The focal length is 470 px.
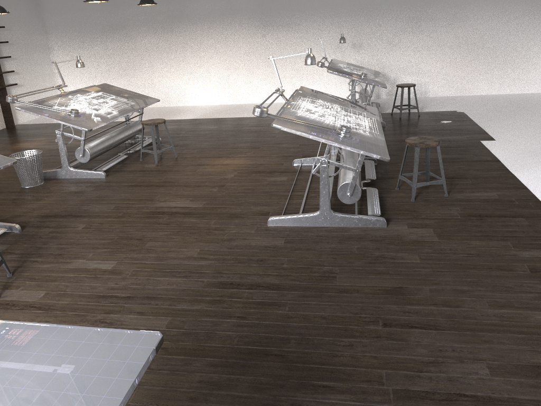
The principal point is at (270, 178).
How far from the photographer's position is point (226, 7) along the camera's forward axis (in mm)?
9595

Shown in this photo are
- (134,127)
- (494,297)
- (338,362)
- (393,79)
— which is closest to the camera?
(338,362)

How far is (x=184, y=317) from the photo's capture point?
2784 mm

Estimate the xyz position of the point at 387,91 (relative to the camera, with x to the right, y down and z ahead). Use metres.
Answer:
(2.40, -1.79, 9.59)

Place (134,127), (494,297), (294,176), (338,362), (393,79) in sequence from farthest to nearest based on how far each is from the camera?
(393,79) > (134,127) > (294,176) > (494,297) > (338,362)

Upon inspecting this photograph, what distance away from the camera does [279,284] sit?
307cm

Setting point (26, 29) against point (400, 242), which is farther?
point (26, 29)

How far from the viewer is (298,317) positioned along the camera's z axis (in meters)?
2.71

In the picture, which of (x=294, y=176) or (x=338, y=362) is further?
(x=294, y=176)

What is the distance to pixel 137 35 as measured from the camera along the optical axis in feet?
33.1

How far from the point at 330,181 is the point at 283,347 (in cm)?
229

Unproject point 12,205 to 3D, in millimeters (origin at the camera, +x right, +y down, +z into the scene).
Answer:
(-2689, 279, 4875)

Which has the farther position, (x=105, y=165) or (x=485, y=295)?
(x=105, y=165)

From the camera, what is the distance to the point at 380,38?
929 cm

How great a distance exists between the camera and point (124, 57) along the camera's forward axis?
10309mm

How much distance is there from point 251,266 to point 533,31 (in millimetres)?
8204

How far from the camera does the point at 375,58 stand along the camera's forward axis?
30.9 feet

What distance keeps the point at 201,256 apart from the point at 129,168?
2.80m

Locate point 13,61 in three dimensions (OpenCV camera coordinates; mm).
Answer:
(-5196, -2363, 9458)

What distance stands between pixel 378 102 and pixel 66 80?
6998 mm

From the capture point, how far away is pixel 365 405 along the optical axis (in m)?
2.07

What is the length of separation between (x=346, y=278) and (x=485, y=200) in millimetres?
1866

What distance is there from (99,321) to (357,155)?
2.84 meters
